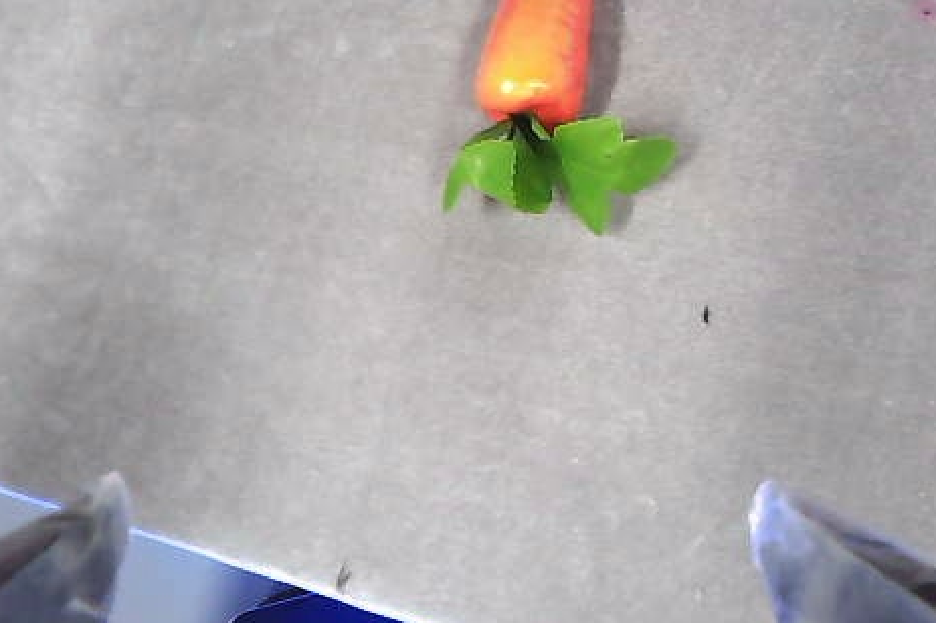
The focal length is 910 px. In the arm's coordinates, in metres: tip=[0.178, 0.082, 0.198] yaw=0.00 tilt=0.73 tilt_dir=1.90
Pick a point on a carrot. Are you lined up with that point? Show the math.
Carrot: at (538, 148)
Where the gripper would land if lowered vertically: (599, 581)
Offset right in the picture: about -0.011 m
Offset up in the picture: about 0.146 m
Picture right, in the arm's axes = (cos(yaw), sin(yaw)) = (cos(0.00), sin(0.00)) = (1.000, 0.000)
Picture up, in the arm's axes = (-sin(yaw), cos(yaw)) = (0.000, 1.000)
Move = offset right * picture right + offset up * picture up = -0.011 * (1.000, 0.000) + 0.146 * (0.000, 1.000) = (-0.011, 0.146) m
Target = tip + move = (0.178, 0.082) + (-0.011, 0.146) = (0.167, 0.228) m
Length of the move = sqrt((-0.011)^2 + 0.146^2) = 0.146 m
Lined up (within 0.02 m)? 0.146 >= 0.02, so no
